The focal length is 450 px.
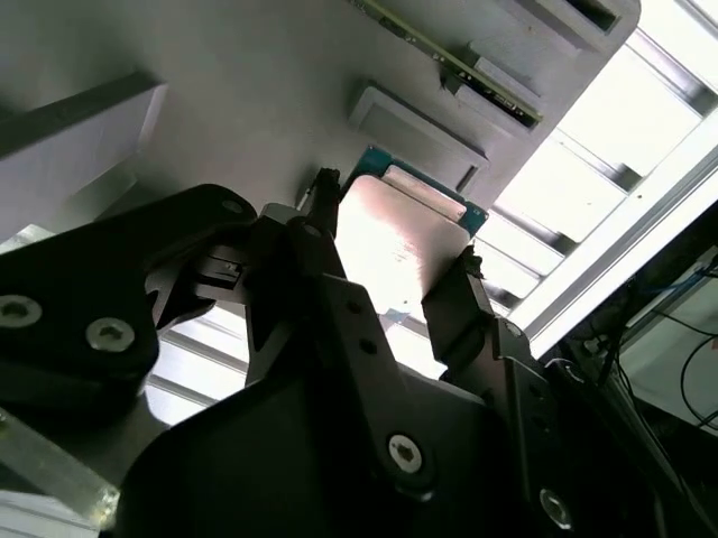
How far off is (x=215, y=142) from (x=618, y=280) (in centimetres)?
20.7

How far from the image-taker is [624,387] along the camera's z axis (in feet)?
3.399

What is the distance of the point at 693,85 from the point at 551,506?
190mm

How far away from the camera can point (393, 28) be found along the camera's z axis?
0.156 meters

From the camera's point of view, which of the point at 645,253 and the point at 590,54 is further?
the point at 645,253

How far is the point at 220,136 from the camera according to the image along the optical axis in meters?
0.184

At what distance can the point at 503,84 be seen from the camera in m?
0.151

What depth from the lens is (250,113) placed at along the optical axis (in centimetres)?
17.9

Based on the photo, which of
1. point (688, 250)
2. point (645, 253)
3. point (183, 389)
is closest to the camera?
point (645, 253)

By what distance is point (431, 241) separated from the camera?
0.459 ft

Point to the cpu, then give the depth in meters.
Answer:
(404, 241), 0.140 meters

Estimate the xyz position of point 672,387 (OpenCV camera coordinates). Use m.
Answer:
(0.906, 0.346, 1.264)

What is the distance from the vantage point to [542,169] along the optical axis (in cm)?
19.7

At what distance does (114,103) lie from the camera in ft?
0.473

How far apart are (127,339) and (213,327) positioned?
19.3 centimetres

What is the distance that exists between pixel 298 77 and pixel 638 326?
123.7 cm

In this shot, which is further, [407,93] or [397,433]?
[407,93]

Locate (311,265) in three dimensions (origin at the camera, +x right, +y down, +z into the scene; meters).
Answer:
(-0.010, 0.000, 0.096)
